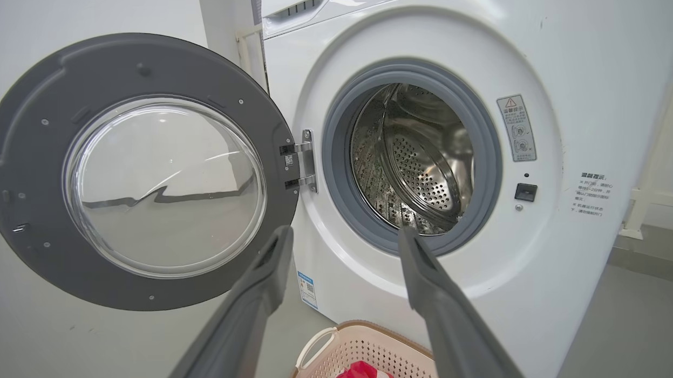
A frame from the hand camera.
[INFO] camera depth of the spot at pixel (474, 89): 35.0 centimetres
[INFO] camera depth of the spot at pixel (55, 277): 36.3 centimetres
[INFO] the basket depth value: 53.9 centimetres
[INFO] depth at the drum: 80.9 centimetres
